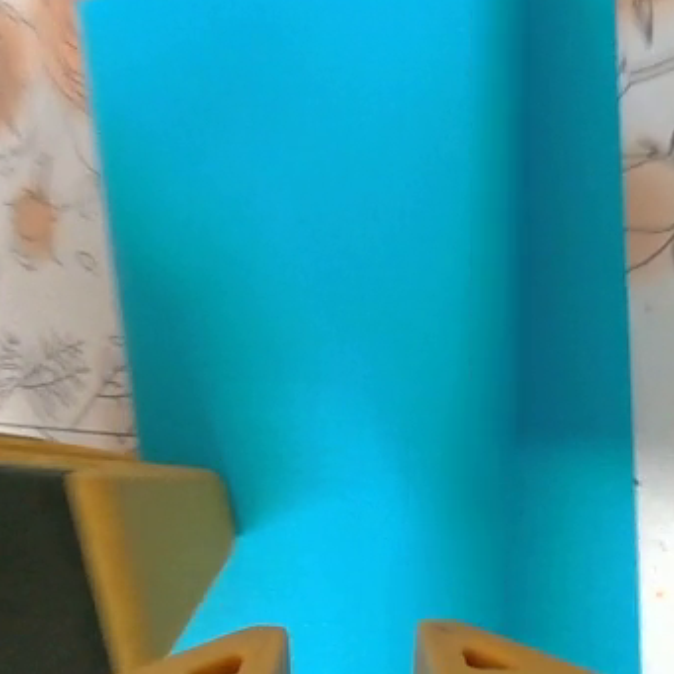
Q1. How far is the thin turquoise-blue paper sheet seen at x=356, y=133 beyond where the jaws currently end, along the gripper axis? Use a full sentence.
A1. The gripper's remaining advance to be level with the thin turquoise-blue paper sheet seen at x=356, y=133 is 2.4 inches.

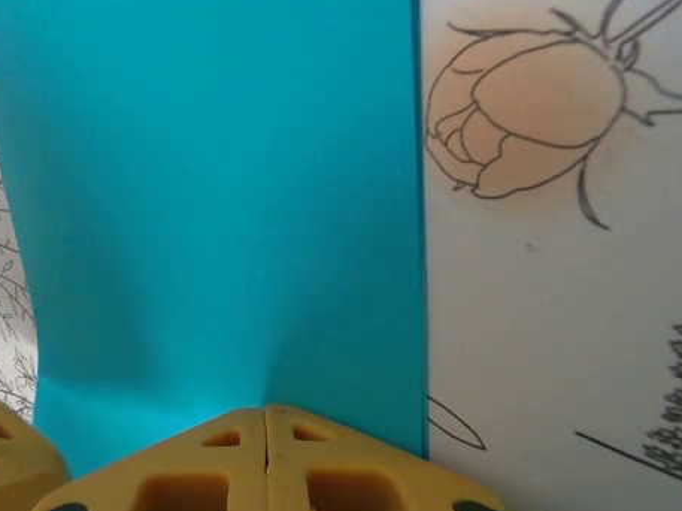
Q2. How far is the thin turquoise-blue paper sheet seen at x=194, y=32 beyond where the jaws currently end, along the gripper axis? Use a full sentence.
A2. The gripper's remaining advance to be level with the thin turquoise-blue paper sheet seen at x=194, y=32 is 0.6 inches.

